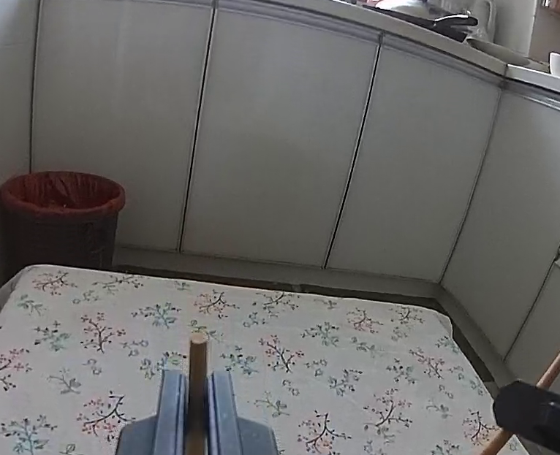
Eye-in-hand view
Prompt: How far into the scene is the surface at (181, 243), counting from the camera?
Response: 112.7 centimetres

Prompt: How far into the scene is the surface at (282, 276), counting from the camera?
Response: 123.0 centimetres

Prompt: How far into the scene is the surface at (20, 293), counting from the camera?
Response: 45.4 centimetres

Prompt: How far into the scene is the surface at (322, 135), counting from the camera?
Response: 108.4 centimetres

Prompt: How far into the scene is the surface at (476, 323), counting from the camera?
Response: 116.4 centimetres

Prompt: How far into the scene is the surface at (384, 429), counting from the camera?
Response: 41.9 centimetres

